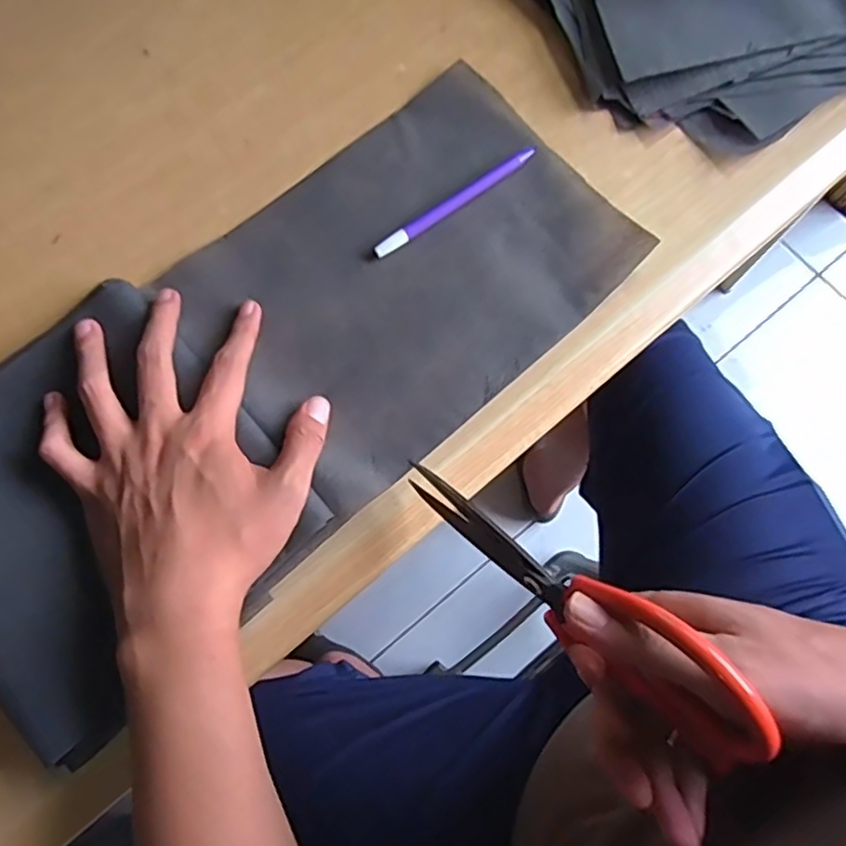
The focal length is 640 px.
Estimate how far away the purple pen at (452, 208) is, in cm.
44.1
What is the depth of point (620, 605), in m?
0.318
